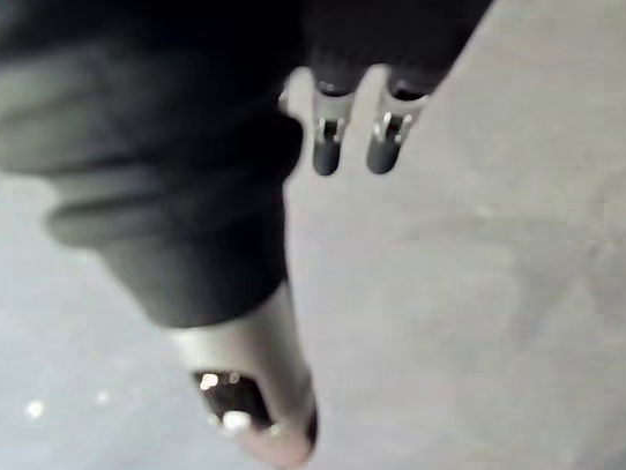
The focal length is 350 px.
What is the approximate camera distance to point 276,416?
0.092 meters

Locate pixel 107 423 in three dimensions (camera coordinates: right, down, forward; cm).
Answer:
(-15.0, 13.8, 24.8)

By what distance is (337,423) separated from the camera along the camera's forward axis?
266 mm

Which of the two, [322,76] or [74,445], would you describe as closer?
[322,76]

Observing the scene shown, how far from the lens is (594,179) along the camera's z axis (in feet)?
1.195

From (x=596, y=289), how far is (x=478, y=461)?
190mm

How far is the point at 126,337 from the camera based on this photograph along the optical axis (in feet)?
0.874

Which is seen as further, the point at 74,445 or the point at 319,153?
the point at 74,445

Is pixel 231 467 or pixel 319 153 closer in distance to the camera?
pixel 319 153

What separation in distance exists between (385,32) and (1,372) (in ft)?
1.110

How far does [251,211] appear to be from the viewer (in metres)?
0.063

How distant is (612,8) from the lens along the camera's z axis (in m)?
0.448

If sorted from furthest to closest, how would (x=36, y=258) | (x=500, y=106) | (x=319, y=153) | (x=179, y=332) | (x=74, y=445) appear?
(x=500, y=106) → (x=36, y=258) → (x=74, y=445) → (x=319, y=153) → (x=179, y=332)

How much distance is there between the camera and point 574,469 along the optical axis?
277 millimetres

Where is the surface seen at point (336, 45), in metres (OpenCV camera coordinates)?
(0.006, -0.049, 0.090)

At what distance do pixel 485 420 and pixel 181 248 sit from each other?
30.8cm

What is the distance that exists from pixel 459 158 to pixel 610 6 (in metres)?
0.335

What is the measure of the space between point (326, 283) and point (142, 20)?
0.268 meters

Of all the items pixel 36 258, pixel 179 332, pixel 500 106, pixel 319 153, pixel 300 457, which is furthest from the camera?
pixel 500 106

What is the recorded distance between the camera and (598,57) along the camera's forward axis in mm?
418

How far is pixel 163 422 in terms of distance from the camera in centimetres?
25.2

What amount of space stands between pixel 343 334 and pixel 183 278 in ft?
0.788

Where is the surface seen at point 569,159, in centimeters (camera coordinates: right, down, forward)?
(26.6, -7.8, 36.8)
